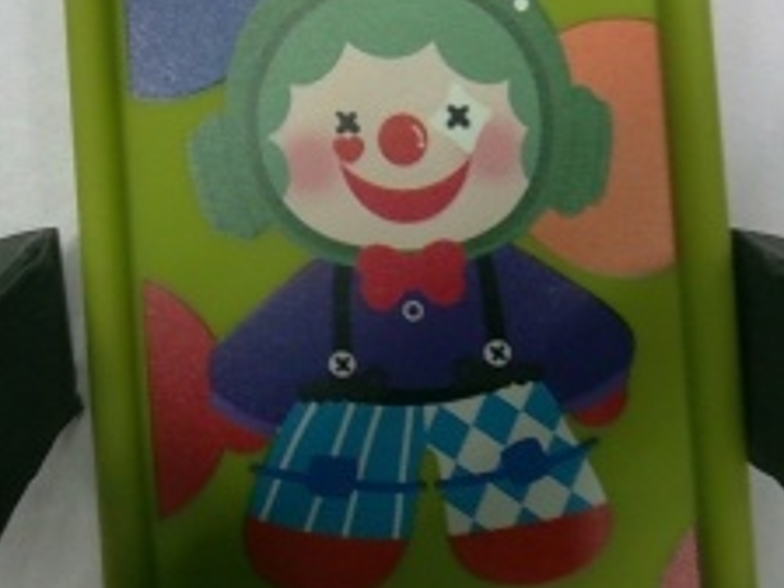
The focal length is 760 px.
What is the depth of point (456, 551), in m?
0.08
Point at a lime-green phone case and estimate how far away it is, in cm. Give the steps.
Location: (404, 222)
Endpoints: (80, 228), (720, 190)
Size in the image = √((720 − 80)² + (228 − 190)²) = 641 px
Real size ≈ 6.9 cm
Distance from the camera = focal length × real size / size in the image = 760 × 6.9 / 641 = 8.2 cm
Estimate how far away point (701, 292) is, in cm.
8.1
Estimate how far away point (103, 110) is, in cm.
8.1
